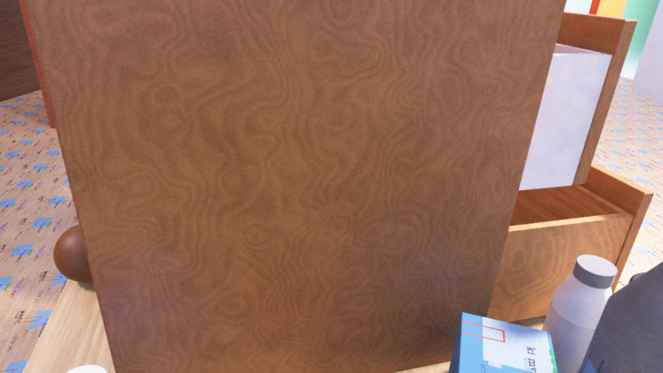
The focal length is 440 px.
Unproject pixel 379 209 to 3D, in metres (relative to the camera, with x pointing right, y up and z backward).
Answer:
(0.035, -0.017, -0.321)

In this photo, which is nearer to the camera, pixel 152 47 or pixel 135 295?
pixel 152 47

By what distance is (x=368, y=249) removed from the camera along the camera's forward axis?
334 millimetres

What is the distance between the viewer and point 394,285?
358 mm

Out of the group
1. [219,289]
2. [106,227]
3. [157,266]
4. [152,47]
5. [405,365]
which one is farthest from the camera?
[405,365]

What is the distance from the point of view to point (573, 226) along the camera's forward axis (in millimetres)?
416

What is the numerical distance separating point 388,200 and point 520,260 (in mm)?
179

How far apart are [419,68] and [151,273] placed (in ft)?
0.73

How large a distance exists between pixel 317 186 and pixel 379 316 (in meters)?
0.14

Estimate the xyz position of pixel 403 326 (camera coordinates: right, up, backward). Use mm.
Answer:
(63, -122, -382)

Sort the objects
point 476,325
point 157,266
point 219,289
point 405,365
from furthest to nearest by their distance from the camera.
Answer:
point 405,365 > point 476,325 > point 219,289 > point 157,266

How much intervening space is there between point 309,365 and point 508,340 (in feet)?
0.54

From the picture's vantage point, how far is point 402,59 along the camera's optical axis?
0.28 metres

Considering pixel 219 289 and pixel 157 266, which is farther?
pixel 219 289

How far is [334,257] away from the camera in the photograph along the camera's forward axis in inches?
12.95

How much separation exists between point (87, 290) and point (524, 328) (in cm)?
45.0

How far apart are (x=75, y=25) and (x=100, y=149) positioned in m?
0.07

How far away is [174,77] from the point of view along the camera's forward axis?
0.24 meters

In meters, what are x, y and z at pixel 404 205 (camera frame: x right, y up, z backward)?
(0.054, -0.014, -0.325)

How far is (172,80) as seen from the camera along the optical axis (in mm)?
245

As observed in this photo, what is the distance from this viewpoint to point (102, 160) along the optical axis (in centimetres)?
25.4

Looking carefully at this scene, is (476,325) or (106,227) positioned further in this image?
(476,325)

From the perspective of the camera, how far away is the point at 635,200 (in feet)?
1.41
